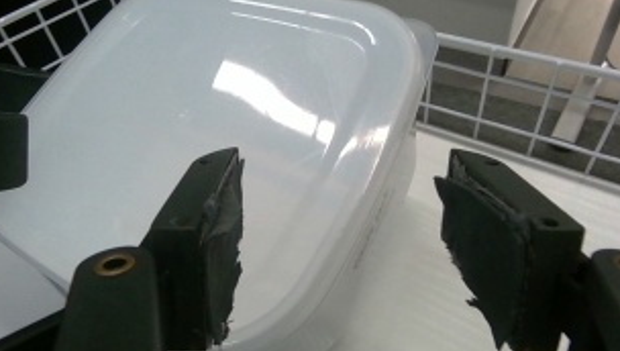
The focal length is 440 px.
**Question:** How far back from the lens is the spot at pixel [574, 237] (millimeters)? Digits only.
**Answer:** 73

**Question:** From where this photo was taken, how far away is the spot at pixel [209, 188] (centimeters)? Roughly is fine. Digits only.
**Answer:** 8

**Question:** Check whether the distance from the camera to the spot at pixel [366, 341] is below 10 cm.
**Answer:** no

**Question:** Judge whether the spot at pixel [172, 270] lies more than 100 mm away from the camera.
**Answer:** no

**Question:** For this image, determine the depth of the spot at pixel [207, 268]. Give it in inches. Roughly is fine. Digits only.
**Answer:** 3

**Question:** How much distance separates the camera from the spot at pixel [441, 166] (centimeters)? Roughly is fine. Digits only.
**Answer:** 21

